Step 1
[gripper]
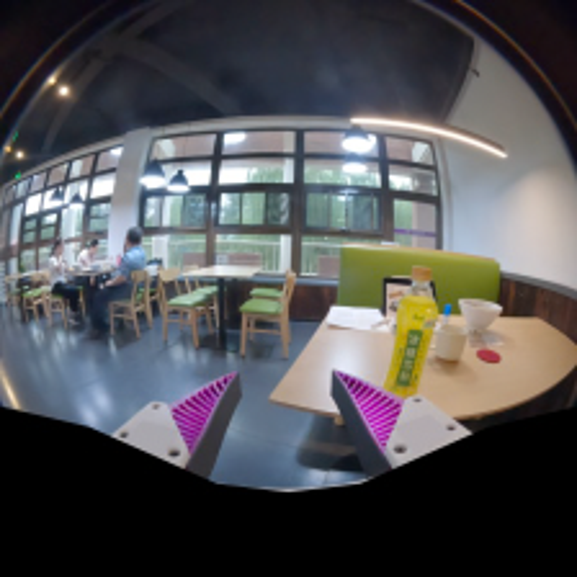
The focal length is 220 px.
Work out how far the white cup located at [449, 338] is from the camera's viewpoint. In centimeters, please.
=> approx. 46.0 centimeters
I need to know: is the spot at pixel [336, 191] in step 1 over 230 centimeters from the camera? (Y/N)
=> Y
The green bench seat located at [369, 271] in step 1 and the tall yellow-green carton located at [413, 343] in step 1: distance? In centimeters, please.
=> approx. 129.0 centimeters
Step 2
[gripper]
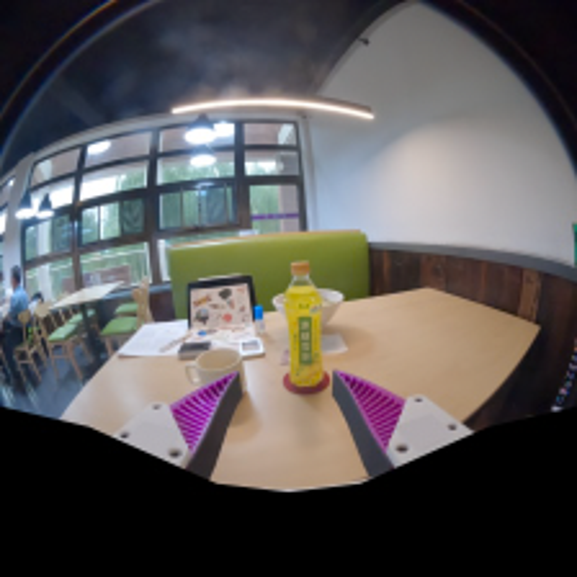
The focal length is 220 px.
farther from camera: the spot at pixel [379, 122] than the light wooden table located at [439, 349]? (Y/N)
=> Y
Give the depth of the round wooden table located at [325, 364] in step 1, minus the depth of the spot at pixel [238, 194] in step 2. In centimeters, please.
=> -244.2 centimeters
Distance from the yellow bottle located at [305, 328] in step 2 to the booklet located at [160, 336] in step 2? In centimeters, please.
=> approx. 58.3 centimeters
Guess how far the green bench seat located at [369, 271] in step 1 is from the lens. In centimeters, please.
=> approx. 150.6 centimeters
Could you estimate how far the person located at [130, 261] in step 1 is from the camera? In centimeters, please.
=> approx. 190.4 centimeters
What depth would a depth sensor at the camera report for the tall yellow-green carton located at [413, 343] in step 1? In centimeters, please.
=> approx. 28.7 centimeters
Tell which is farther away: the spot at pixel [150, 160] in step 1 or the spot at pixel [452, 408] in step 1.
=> the spot at pixel [150, 160] in step 1
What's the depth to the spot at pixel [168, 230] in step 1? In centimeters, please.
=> approx. 317.7 centimeters
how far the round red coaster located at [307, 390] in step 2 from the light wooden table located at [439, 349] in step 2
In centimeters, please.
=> approx. 35.8 centimeters
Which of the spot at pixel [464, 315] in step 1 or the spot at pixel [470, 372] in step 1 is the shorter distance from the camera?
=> the spot at pixel [470, 372] in step 1
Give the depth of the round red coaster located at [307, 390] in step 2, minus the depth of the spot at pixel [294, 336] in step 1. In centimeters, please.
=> -233.8 centimeters
